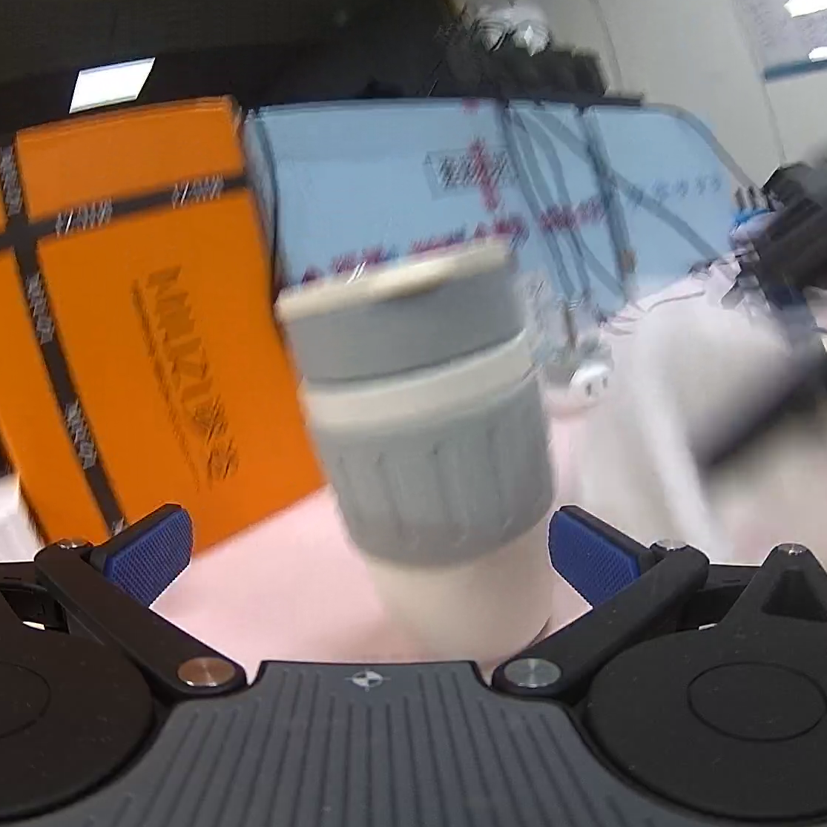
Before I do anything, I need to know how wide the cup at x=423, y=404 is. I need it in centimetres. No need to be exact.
7 centimetres
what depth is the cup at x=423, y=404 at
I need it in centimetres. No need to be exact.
16 centimetres
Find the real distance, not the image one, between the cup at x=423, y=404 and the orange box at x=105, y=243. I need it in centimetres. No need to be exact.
25 centimetres
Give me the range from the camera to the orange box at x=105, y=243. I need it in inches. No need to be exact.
12 inches
